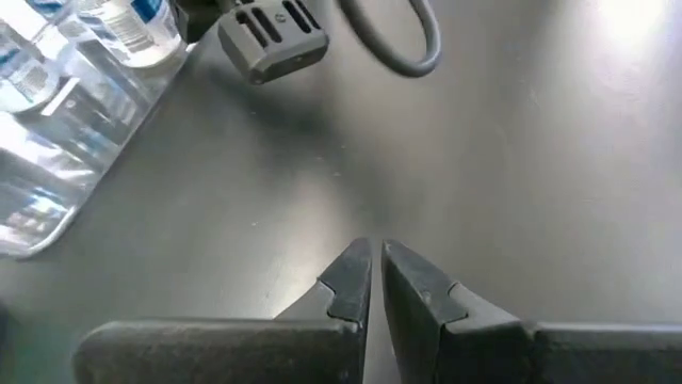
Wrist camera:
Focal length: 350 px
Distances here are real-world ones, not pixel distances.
direct distance pixel 499,153–pixel 420,337:
6.7 inches.
direct distance pixel 419,238–pixel 101,226:
8.0 inches.
direct distance pixel 119,188–pixel 90,256:
1.9 inches.
depth reading for pixel 101,226:
8.8 inches.
more remote of pixel 420,337 and pixel 164,30:
Pixel 164,30.
pixel 119,188 distance from viewpoint:
9.2 inches.
pixel 499,153 z-depth:
8.2 inches.
range to pixel 419,238:
7.6 inches.
